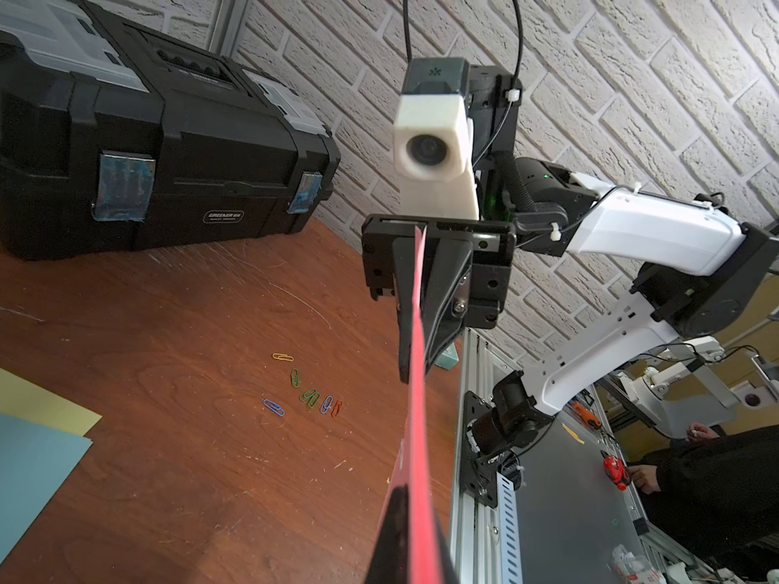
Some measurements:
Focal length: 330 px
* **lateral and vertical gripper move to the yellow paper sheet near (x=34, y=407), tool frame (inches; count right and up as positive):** (-12.1, -4.1)
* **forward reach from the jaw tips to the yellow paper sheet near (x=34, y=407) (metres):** 0.146
